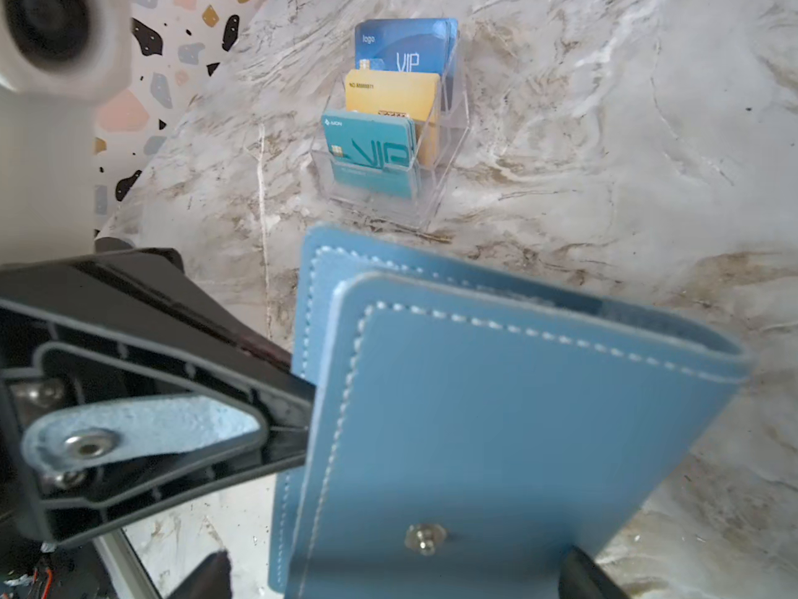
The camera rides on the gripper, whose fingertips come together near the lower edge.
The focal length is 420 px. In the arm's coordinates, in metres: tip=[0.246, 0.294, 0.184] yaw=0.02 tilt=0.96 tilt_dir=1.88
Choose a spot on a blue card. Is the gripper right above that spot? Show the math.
Blue card: pixel (407, 43)
Where the gripper would land: (400, 574)
Offset right in the image ≈ -0.028 m
Offset up in the image ≈ 0.327 m
Image right, in the arm's axes = (cos(yaw), sin(yaw)) = (cos(0.02), sin(0.02)) = (1.000, 0.020)
Image up, in the arm's axes = (-sin(yaw), cos(yaw)) = (-0.020, 1.000)
Move = offset right · image right + offset up · image up = -0.028 · (1.000, 0.020) + 0.327 · (-0.020, 1.000) = (-0.035, 0.326) m
Goal = tip + move = (0.246, 0.294) + (-0.035, 0.326) = (0.211, 0.620) m
Distance to move = √((-0.035)² + 0.326²) = 0.328 m
Lined up (within 0.02 m)? 0.328 ≥ 0.02, so no
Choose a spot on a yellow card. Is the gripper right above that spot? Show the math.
Yellow card: pixel (392, 94)
Where the gripper would land: (400, 574)
Offset right in the image ≈ -0.045 m
Offset up in the image ≈ 0.295 m
Image right, in the arm's axes = (cos(yaw), sin(yaw)) = (cos(0.02), sin(0.02)) = (1.000, 0.020)
Image up, in the arm's axes = (-sin(yaw), cos(yaw)) = (-0.020, 1.000)
Move = offset right · image right + offset up · image up = -0.045 · (1.000, 0.020) + 0.295 · (-0.020, 1.000) = (-0.051, 0.294) m
Goal = tip + move = (0.246, 0.294) + (-0.051, 0.294) = (0.195, 0.588) m
Distance to move = √((-0.051)² + 0.294²) = 0.298 m
Lined up (within 0.02 m)? 0.298 ≥ 0.02, so no
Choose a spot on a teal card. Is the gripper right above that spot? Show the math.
Teal card: pixel (368, 151)
Where the gripper would land: (400, 574)
Offset right in the image ≈ -0.074 m
Offset up in the image ≈ 0.272 m
Image right, in the arm's axes = (cos(yaw), sin(yaw)) = (cos(0.02), sin(0.02)) = (1.000, 0.020)
Image up, in the arm's axes = (-sin(yaw), cos(yaw)) = (-0.020, 1.000)
Move = offset right · image right + offset up · image up = -0.074 · (1.000, 0.020) + 0.272 · (-0.020, 1.000) = (-0.079, 0.271) m
Goal = tip + move = (0.246, 0.294) + (-0.079, 0.271) = (0.167, 0.565) m
Distance to move = √((-0.079)² + 0.271²) = 0.282 m
Lined up (within 0.02 m)? 0.282 ≥ 0.02, so no
